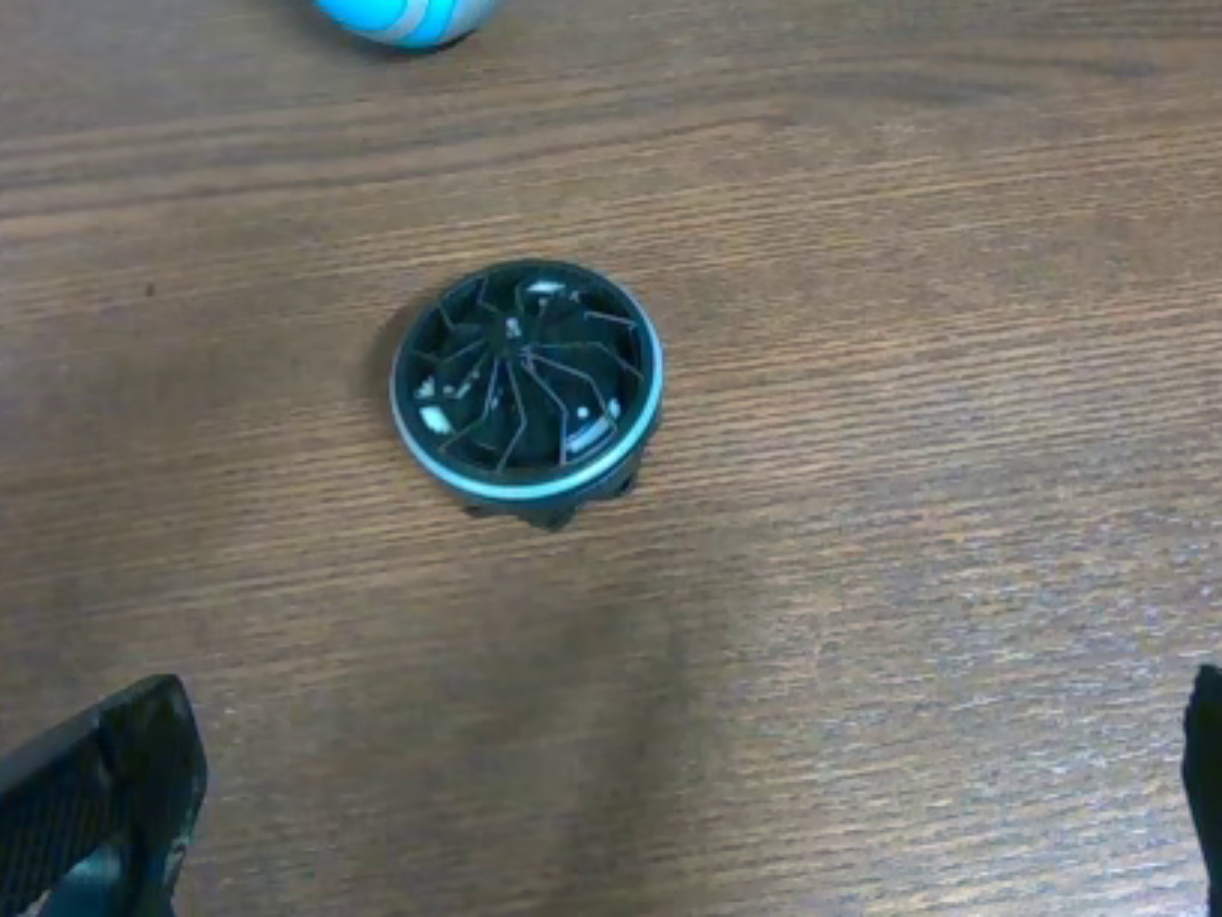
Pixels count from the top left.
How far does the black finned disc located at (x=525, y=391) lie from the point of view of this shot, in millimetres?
184 mm
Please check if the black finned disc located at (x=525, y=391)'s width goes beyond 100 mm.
no
